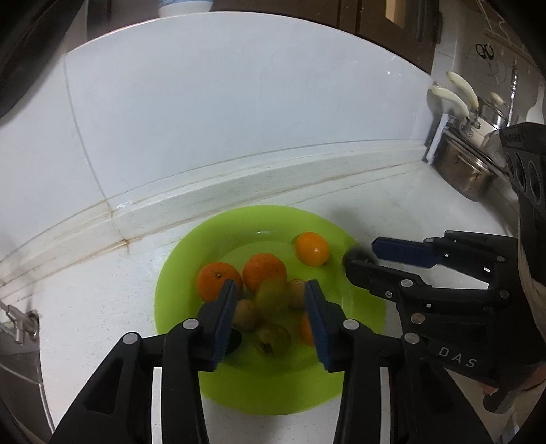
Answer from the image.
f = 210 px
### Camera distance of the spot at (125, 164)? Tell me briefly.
The spot at (125, 164) appears at a camera distance of 0.17 metres.

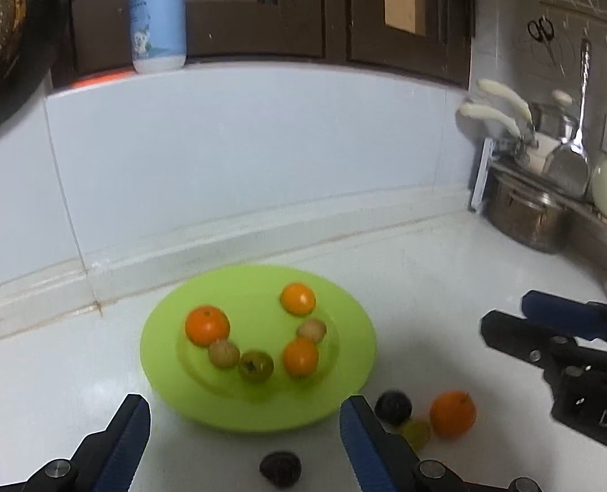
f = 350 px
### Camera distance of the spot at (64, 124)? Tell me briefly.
The spot at (64, 124) appears at a camera distance of 0.26 metres.

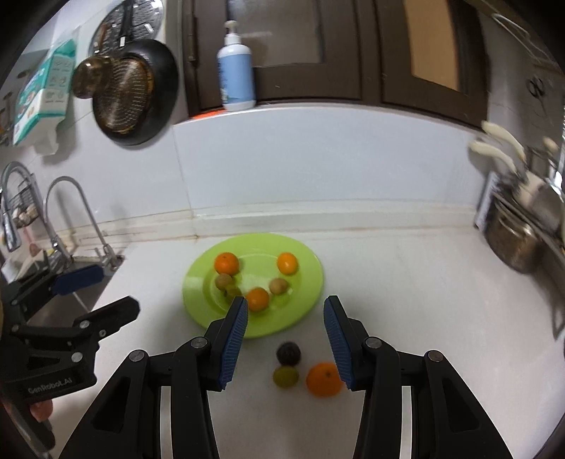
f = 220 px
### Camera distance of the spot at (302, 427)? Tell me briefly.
The spot at (302, 427) appears at a camera distance of 0.16 metres.

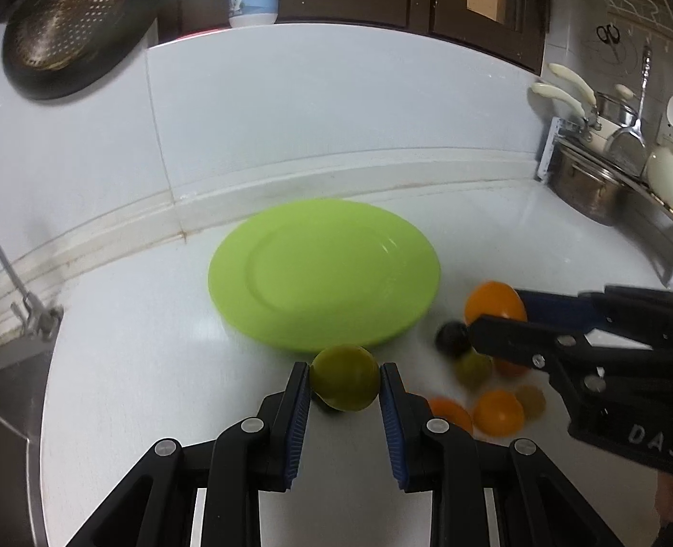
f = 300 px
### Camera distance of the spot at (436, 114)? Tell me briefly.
The spot at (436, 114) appears at a camera distance of 0.38 metres.

